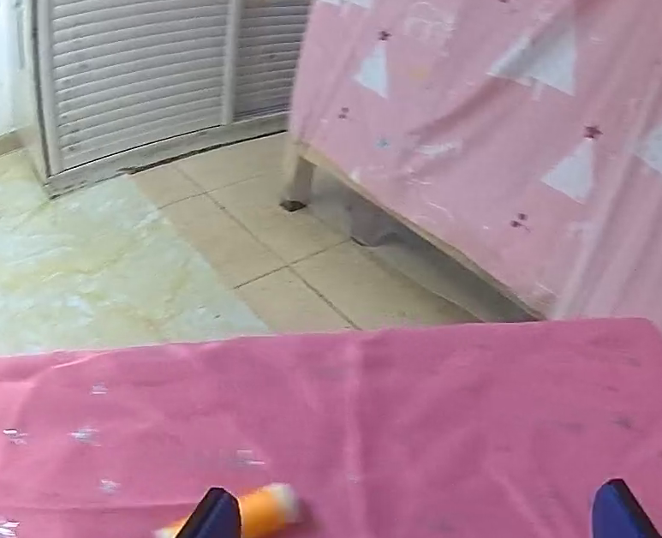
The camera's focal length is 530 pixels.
As the crow flies, point (398, 511) to the pink tablecloth @ (496, 441) is 68 mm.
As the crow flies, point (450, 319) to point (514, 421) is 1229 mm.
As the crow flies, point (157, 310) to point (86, 397) is 1174 mm.
As the crow flies, point (435, 33) to point (476, 17) is 116 mm.
The depth at the pink tablecloth @ (496, 441) is 246 mm.
From the viewpoint of this photo, point (398, 511) is 211 mm away.
In this photo, of point (157, 310) and point (514, 421), the one closer to the camera is point (514, 421).
Relative to the camera, point (450, 319) sits at a depth of 1460 mm.
